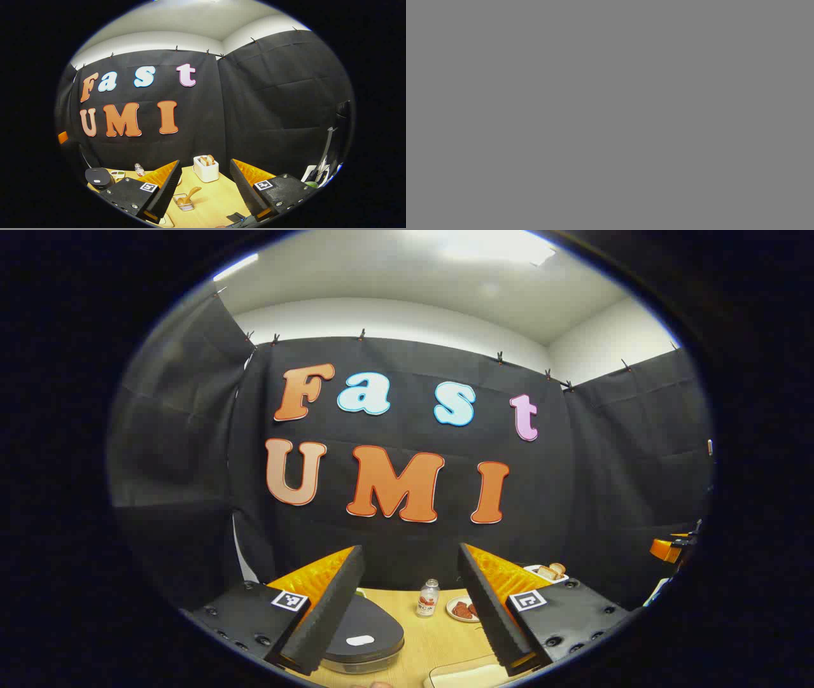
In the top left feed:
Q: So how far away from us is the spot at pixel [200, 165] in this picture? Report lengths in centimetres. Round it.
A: 55
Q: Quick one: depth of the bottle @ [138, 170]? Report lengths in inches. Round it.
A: 18
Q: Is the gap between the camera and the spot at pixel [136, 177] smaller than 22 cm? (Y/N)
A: N
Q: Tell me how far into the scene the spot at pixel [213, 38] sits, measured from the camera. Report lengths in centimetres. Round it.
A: 122
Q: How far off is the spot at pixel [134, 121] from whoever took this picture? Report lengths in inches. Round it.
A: 27
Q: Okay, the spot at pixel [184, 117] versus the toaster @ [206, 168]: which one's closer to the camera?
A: toaster @ [206, 168]
